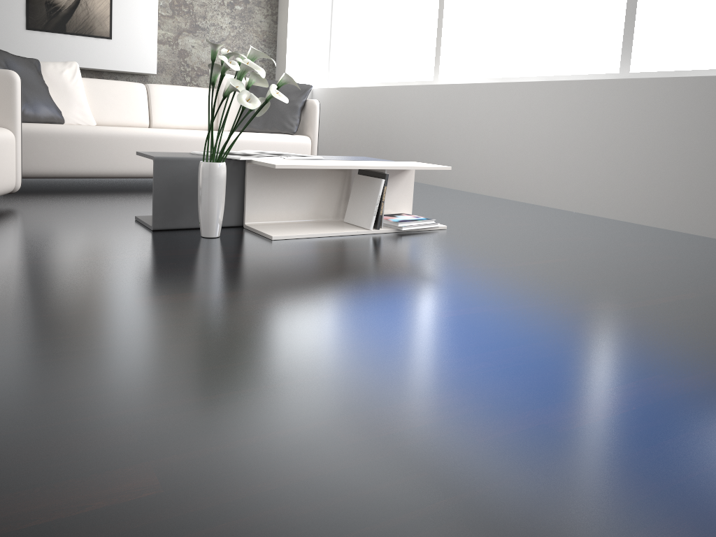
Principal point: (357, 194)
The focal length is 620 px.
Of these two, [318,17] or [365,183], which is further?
[318,17]

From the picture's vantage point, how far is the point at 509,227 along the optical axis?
327 cm

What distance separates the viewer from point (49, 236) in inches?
93.2

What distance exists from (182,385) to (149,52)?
5710 millimetres

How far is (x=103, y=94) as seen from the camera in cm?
440

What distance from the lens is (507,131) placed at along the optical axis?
4608mm

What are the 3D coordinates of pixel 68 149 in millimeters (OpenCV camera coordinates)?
(-1766, -276, 3752)

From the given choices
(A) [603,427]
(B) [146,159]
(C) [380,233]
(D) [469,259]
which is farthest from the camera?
(B) [146,159]

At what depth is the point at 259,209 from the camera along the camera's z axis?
2.82 meters

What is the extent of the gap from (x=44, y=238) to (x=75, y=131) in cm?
163

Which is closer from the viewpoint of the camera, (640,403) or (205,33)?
(640,403)

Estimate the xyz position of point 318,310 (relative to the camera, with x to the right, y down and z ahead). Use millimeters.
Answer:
(-106, 311, 1658)

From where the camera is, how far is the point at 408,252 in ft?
8.16

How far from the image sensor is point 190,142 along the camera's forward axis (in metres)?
4.17

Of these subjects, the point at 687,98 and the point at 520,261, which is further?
the point at 687,98

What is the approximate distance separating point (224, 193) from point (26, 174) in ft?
5.94

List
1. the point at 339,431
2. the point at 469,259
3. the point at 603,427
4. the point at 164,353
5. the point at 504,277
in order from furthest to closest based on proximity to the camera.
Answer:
the point at 469,259, the point at 504,277, the point at 164,353, the point at 603,427, the point at 339,431

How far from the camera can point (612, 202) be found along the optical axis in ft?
12.6

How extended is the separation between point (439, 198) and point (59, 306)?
10.3 ft

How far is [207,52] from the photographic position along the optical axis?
6.85 m

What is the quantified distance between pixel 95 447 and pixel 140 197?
280cm

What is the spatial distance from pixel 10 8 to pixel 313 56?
3.10m

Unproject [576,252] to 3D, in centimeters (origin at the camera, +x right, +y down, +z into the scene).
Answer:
(95, 25, 269)
